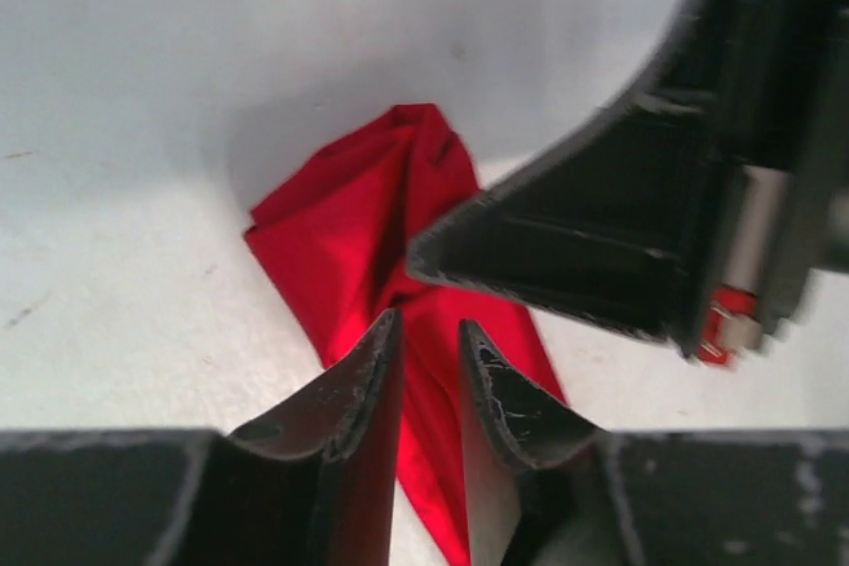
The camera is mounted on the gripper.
Operator: Say whether the cloth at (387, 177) is left of the gripper.
Robot: yes
